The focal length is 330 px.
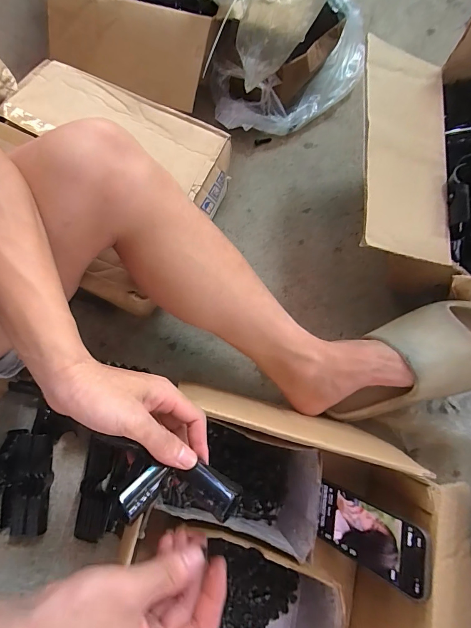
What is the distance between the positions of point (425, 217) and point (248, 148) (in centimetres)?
31.6

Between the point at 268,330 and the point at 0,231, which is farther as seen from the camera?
the point at 268,330

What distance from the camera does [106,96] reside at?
446 mm

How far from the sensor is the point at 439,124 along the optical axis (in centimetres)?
48.1

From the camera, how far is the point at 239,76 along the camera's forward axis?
0.527m

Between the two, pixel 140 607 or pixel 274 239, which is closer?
pixel 140 607

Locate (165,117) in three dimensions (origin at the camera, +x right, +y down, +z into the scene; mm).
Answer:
(-105, -290, 453)

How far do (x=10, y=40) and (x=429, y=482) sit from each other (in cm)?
102.4

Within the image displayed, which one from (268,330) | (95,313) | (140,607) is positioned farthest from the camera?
(95,313)

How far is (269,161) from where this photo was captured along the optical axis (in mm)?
599

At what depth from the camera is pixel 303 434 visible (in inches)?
16.42

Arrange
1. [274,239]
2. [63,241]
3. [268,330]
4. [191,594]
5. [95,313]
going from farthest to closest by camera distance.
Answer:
[274,239]
[95,313]
[268,330]
[63,241]
[191,594]

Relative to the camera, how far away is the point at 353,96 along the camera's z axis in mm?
630

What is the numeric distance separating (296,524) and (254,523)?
6.3 centimetres

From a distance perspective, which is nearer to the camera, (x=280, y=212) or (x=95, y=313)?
(x=95, y=313)

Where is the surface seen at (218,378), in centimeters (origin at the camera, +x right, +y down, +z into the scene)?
(-3.4, 9.7, 53.5)

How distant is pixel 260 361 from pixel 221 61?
498mm

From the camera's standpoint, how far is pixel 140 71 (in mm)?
496

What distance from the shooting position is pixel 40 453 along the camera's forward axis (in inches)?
18.15

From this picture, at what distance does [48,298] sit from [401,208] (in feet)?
1.393

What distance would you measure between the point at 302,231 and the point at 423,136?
0.204 m

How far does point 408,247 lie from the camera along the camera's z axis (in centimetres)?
44.2

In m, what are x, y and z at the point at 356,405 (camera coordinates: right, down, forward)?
(0.158, 0.122, 0.504)
